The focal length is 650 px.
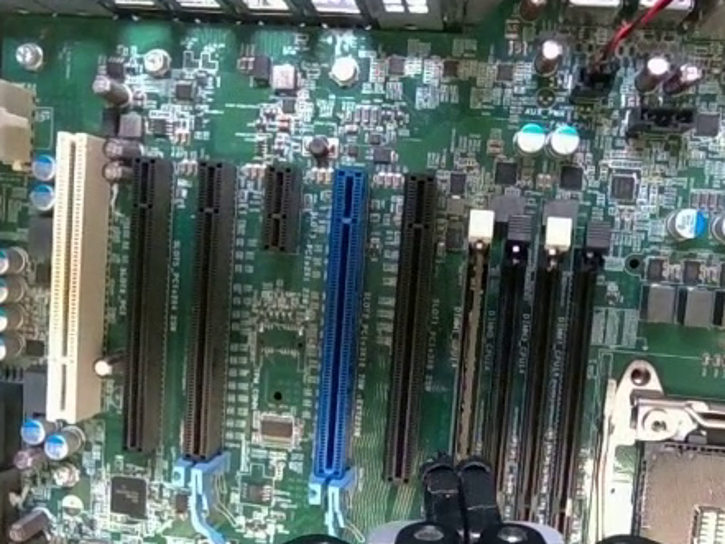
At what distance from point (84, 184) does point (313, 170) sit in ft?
0.216

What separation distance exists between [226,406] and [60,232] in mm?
71

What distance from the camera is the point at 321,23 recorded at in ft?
0.650

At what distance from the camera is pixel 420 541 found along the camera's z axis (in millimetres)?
105

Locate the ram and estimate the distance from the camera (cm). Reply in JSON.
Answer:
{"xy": [471, 341], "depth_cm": 18.7}

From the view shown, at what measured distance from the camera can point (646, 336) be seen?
0.595 ft

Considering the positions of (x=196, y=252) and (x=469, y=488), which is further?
(x=196, y=252)

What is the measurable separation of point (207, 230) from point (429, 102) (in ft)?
0.246

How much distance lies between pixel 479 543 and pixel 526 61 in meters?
0.135

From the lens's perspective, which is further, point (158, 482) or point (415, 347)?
point (158, 482)

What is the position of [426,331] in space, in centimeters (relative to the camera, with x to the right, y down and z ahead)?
(1.9, 1.7, 18.9)

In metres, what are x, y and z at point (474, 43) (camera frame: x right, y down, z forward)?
(0.033, -0.066, 0.188)

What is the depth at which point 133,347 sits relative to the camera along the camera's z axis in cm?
19.7

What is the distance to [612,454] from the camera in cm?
18.2

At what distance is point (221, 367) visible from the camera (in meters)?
0.201

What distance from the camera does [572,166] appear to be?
0.604ft

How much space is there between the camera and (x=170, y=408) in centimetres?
20.5
